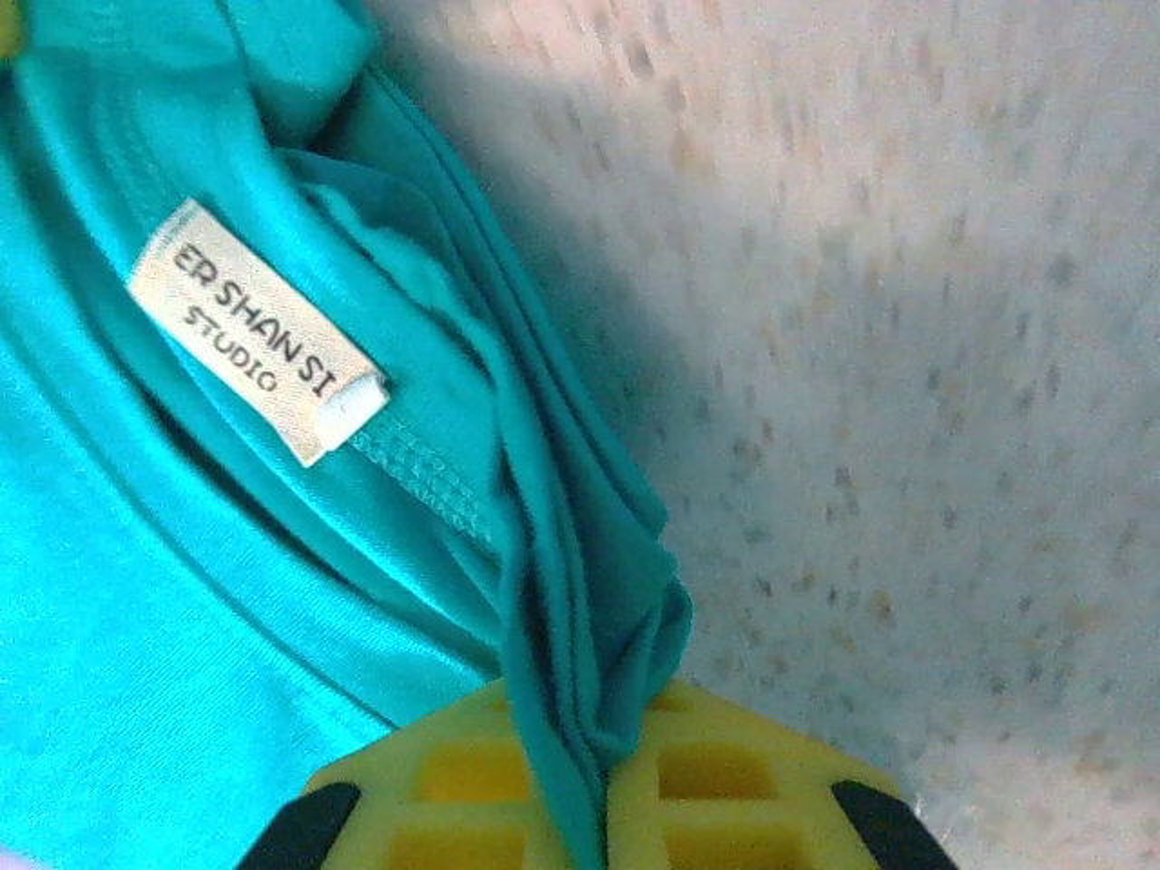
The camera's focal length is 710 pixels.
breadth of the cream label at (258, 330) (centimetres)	1.5
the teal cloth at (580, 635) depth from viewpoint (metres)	0.075
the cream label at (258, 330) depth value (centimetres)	9.1
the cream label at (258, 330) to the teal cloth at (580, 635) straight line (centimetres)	5.7
